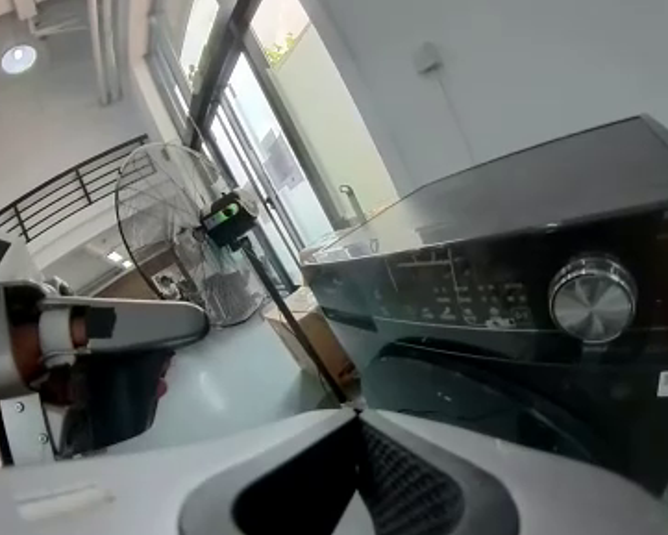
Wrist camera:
Q: The point at (465, 137) — depth? Use cm.
A: 83.5 centimetres
Q: So how far away from us is the point at (554, 276) in this picture? Use cm.
A: 17.4 centimetres
Q: How far is the point at (543, 400) from the point at (465, 137)? Use cm.
A: 87.1 centimetres
Q: Find which of the point at (284, 395) and the point at (398, 23) lies farther from the camera.
A: the point at (284, 395)
Q: From the camera, how far is the point at (543, 400)? Use cm.
A: 22.6 centimetres
Q: Of the two, the point at (341, 361) and the point at (219, 126), which one is farther back?
A: the point at (219, 126)
